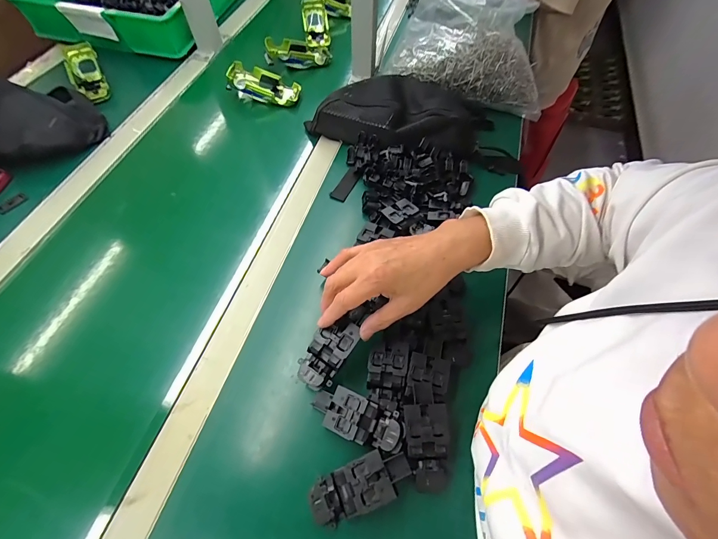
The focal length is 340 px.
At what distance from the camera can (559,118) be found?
119.5 cm

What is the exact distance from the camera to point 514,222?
331 millimetres

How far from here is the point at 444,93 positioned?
2.016 feet

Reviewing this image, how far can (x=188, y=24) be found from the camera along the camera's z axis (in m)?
0.691

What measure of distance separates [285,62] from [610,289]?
2.325ft

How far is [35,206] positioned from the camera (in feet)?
1.731

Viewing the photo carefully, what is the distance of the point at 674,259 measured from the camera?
8.70 inches

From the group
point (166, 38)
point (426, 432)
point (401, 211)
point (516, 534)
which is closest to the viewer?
point (516, 534)

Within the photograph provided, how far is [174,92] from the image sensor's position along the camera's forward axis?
683 millimetres

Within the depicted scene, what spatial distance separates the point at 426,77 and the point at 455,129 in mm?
129

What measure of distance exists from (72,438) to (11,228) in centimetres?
38.1

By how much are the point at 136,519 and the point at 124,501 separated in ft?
0.067

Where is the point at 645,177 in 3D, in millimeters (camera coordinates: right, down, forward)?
(253, -81, 301)

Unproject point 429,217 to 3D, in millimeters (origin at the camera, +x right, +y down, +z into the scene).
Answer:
(100, -74, 488)

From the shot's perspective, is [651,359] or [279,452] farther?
[279,452]

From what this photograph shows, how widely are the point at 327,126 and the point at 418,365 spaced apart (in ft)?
1.356

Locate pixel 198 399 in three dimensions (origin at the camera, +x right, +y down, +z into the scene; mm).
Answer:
(-180, 145, 382)

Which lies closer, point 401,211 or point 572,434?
point 572,434

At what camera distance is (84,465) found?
0.605 meters

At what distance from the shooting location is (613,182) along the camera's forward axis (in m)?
0.332

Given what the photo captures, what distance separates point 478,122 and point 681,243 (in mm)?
461

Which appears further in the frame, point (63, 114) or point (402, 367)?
point (63, 114)

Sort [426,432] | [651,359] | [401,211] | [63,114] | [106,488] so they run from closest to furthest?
[651,359] < [426,432] < [401,211] < [63,114] < [106,488]
